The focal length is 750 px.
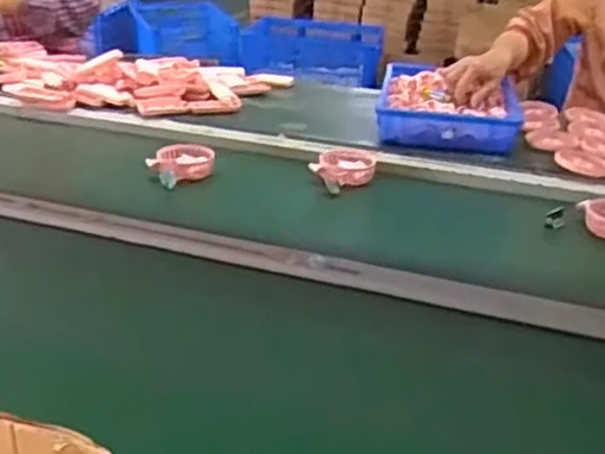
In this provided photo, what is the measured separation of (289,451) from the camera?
3.028 ft

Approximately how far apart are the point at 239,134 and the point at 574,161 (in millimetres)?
526

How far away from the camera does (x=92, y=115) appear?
1317mm

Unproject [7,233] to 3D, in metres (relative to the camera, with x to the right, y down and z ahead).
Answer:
(-0.374, 0.008, 0.942)

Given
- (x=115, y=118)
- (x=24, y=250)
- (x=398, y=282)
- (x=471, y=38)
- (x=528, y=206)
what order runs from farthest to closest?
1. (x=471, y=38)
2. (x=115, y=118)
3. (x=528, y=206)
4. (x=24, y=250)
5. (x=398, y=282)

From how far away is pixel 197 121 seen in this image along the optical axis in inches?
50.77

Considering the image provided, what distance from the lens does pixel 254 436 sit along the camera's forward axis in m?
0.931

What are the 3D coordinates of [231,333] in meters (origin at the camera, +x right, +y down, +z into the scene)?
(-0.089, 0.132, 0.932)

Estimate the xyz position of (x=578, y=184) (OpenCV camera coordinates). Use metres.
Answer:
(0.401, -0.061, 1.105)

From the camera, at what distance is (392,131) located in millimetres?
1214

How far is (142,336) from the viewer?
95.8cm

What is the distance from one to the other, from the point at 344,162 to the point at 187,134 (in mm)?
285

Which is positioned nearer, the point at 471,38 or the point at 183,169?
the point at 183,169

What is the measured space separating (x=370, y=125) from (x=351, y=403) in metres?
0.549

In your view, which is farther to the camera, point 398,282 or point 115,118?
point 115,118

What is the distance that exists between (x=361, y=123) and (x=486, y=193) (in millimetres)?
302

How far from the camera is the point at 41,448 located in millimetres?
553

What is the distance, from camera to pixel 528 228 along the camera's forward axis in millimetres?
1056

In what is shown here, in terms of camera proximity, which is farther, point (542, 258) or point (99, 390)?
point (542, 258)

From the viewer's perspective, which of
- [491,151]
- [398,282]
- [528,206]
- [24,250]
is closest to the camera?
[398,282]

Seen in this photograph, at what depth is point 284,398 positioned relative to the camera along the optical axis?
916mm

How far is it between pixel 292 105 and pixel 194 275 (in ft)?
1.766

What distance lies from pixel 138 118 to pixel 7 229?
405 mm
